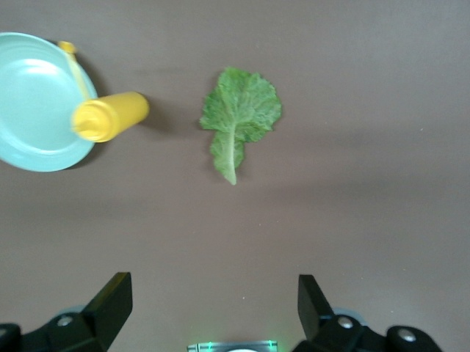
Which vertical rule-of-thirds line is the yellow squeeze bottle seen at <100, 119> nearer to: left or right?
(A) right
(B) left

(B)

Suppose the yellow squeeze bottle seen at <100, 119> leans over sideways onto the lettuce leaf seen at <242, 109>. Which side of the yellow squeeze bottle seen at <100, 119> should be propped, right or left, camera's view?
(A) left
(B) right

(B)

